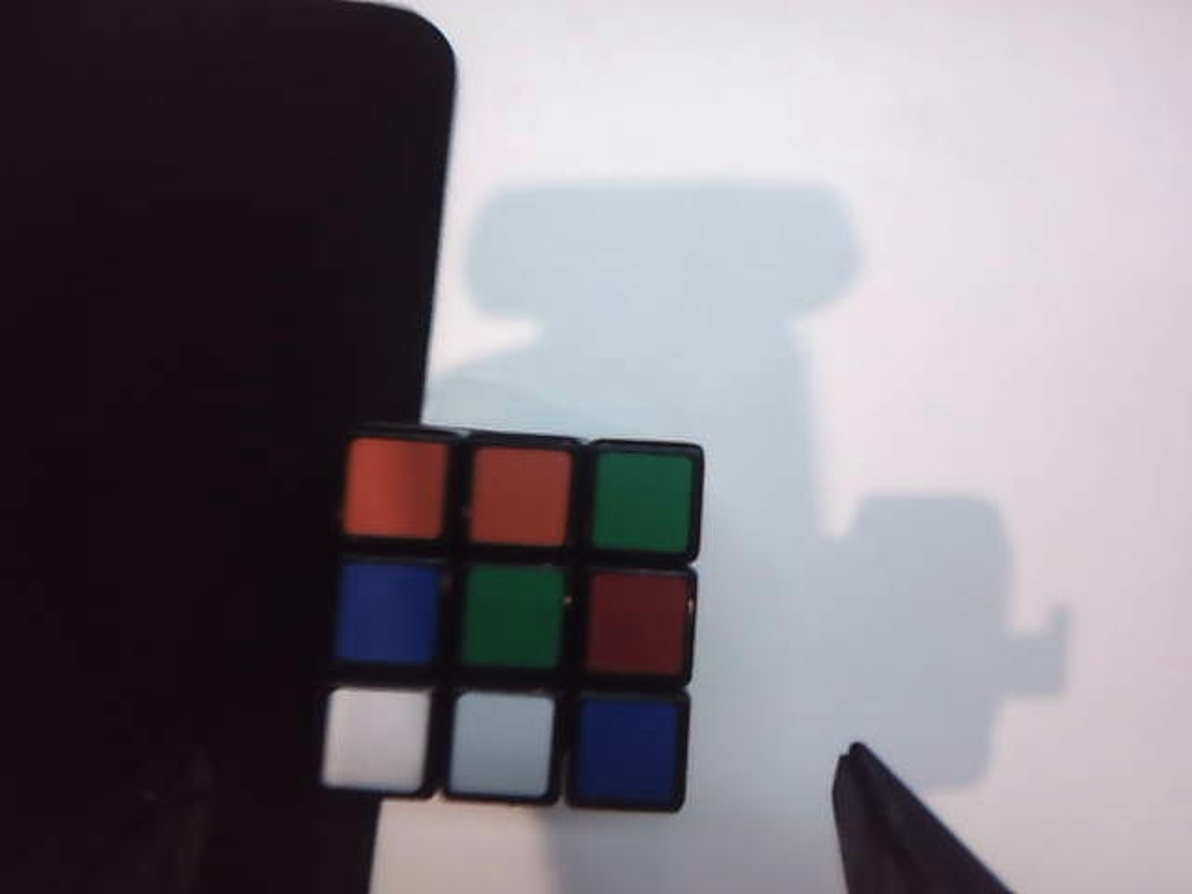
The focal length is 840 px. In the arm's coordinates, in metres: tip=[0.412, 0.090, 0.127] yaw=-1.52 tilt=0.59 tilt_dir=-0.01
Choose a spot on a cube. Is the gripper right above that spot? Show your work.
Cube: pixel (503, 758)
Going straight down, the gripper lands at: (540, 698)
Gap right in the picture: about -0.006 m
Gap up in the picture: about -0.010 m
Picture right, in the arm's axes = (cos(yaw), sin(yaw)) = (cos(-1.52), sin(-1.52)) = (0.051, -0.999)
Picture up, in the arm's axes = (-sin(yaw), cos(yaw)) = (0.999, 0.051)
Move = gap right * picture right + gap up * picture up = -0.006 * (0.051, -0.999) + (-0.010) * (0.999, 0.051) = (-0.010, 0.005) m
Goal = tip + move = (0.412, 0.090) + (-0.010, 0.005) = (0.402, 0.095) m
Distance to move = sqrt((-0.010)^2 + 0.005^2) = 0.011 m
Lined up (within 0.02 m)? 0.011 < 0.02, so yes
